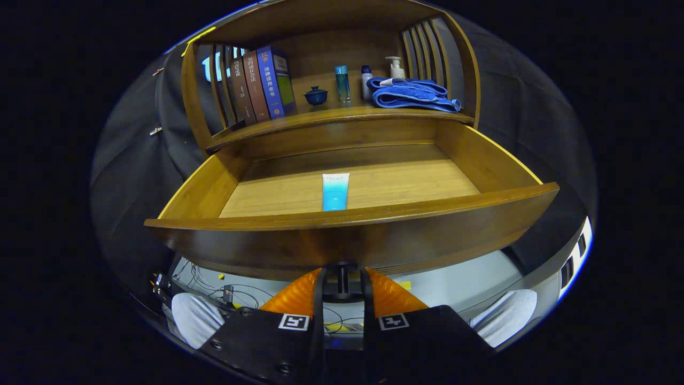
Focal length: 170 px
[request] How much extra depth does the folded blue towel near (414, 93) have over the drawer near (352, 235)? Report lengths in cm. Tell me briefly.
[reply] 14.1 centimeters behind.
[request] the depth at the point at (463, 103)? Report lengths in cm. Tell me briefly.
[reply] Approximately 23.6 centimeters.
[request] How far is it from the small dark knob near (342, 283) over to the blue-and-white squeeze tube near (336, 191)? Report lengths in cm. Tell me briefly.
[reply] approx 18.6 centimeters
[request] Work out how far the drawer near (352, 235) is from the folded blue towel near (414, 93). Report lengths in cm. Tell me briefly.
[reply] That's roughly 31.1 centimeters.
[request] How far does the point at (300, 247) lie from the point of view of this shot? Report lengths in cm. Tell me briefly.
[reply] Roughly 11.2 centimeters from the viewpoint.
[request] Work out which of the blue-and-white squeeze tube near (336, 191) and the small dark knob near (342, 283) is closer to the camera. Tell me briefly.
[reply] That would be the small dark knob.
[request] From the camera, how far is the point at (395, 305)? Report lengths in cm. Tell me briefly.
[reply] 7.6 centimeters, roughly.
